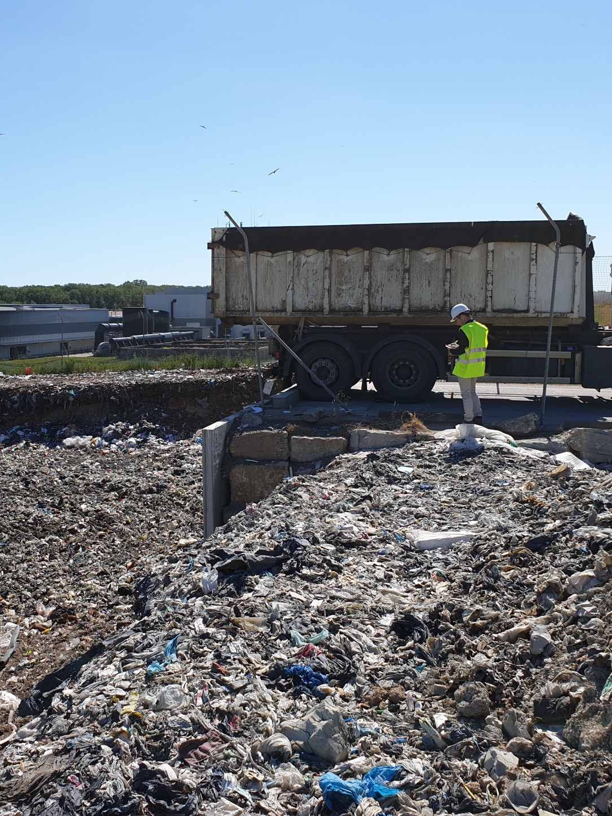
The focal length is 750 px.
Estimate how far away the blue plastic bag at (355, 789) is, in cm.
274.0
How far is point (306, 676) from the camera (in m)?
3.656
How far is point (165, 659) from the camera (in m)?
3.990
